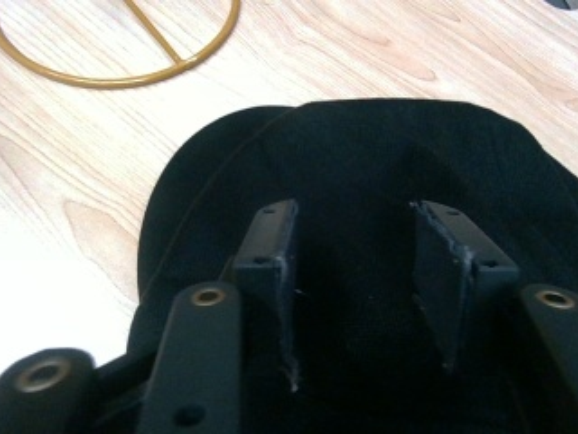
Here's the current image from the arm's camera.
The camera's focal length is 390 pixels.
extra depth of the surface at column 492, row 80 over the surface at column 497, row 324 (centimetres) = 21
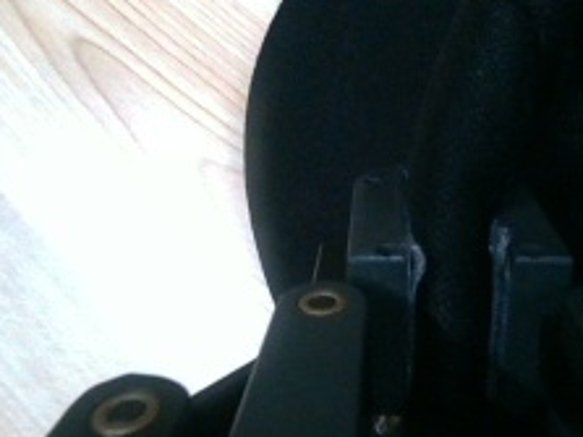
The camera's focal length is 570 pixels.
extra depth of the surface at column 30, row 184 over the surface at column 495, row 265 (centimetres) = 10
